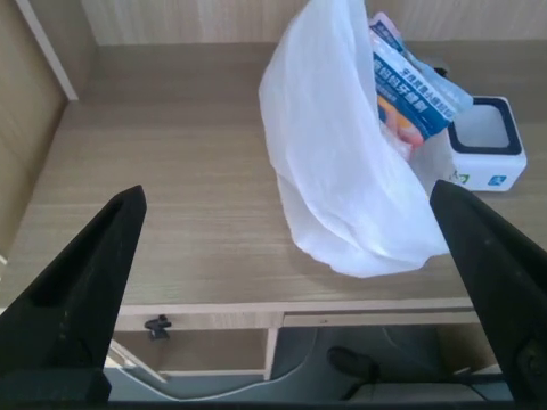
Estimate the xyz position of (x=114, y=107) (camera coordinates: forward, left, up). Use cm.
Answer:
(53.4, 23.3, 14.1)

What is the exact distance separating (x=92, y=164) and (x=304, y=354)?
0.77 m

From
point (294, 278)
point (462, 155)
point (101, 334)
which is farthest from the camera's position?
point (462, 155)

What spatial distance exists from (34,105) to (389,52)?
1.451ft

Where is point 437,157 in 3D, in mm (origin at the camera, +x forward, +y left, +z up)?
(435, -181, 52)

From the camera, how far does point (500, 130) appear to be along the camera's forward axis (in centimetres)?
47.0

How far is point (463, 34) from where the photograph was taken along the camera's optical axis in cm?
66.6

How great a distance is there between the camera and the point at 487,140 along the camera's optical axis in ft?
1.52

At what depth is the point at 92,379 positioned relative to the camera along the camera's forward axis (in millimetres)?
64

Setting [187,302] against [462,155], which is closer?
[187,302]

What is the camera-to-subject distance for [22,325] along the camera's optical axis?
71mm

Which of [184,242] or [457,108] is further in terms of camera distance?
[184,242]

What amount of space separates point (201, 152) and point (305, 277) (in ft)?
0.71

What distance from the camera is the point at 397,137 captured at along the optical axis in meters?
0.39

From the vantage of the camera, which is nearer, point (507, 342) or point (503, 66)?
point (507, 342)

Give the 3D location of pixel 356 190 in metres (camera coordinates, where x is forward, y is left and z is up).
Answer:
(0.349, -0.073, 0.012)

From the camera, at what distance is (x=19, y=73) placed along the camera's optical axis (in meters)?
0.45

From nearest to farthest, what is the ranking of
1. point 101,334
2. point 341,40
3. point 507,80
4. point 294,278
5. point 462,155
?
point 101,334 < point 341,40 < point 294,278 < point 462,155 < point 507,80

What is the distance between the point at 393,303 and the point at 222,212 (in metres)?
0.21

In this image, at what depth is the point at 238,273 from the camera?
1.315ft

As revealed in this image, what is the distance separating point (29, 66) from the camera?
46.5 centimetres

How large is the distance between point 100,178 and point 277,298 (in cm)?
26.6

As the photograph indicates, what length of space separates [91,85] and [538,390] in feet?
2.04
